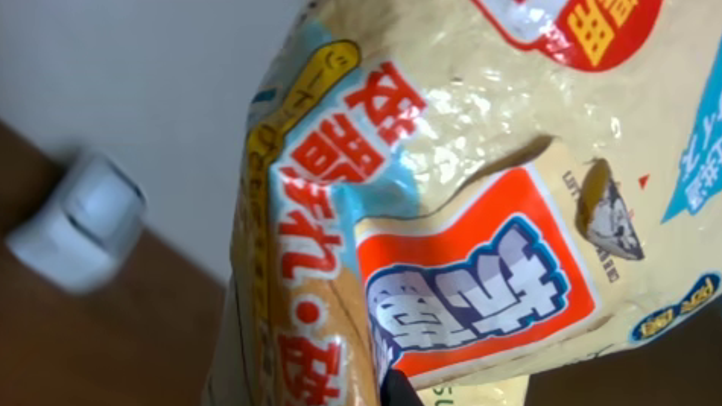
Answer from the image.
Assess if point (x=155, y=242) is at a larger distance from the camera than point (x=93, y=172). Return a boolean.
True
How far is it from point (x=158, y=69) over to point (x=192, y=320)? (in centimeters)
Approx. 36.3 cm.
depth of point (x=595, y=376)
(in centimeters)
Approx. 99.7 cm.
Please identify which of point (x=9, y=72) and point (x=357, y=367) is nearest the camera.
Point (x=357, y=367).
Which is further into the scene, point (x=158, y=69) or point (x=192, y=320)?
Point (x=192, y=320).
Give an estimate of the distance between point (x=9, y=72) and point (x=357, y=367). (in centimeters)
Approx. 56.5 cm.
